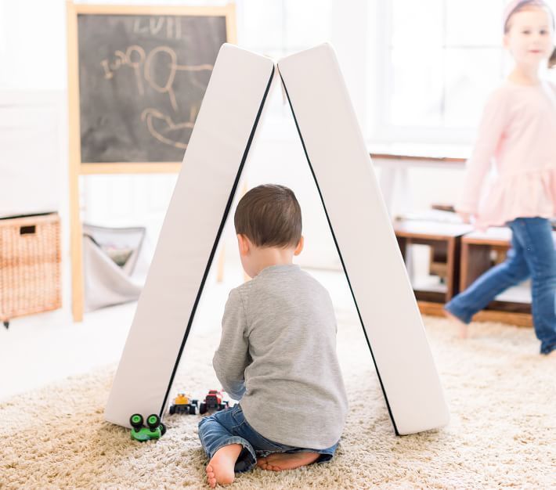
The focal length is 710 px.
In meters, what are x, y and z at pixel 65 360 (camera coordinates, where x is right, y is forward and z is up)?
(-0.71, 2.38, -0.39)

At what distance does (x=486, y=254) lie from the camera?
289 cm

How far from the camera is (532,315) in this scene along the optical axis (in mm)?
2635

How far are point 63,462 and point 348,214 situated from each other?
2.80 ft

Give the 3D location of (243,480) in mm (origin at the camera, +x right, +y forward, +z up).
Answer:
(-74, 1518, -502)

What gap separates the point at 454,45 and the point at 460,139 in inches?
18.6

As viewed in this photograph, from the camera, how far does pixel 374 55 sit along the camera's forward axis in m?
3.60

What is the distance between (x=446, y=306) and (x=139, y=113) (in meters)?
1.46

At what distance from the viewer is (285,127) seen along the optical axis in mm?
3779

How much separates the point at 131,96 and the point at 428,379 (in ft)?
5.96

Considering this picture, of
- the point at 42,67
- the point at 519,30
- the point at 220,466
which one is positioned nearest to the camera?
the point at 220,466

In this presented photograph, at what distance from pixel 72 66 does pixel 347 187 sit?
1.67 m

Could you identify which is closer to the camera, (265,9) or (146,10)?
(146,10)

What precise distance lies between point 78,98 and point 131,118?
224 millimetres

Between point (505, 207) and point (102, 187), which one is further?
point (102, 187)

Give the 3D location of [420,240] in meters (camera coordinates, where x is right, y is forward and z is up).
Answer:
(0.58, 2.94, 0.02)

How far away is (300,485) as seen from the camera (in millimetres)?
1508

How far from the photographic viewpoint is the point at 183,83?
2977 millimetres

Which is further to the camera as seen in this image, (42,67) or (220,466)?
(42,67)

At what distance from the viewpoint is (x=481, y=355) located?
2395 mm

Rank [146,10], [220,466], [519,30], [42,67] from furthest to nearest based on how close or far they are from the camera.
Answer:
[42,67]
[146,10]
[519,30]
[220,466]

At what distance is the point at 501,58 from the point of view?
3416mm

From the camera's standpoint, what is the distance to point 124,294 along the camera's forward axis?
3.08 m
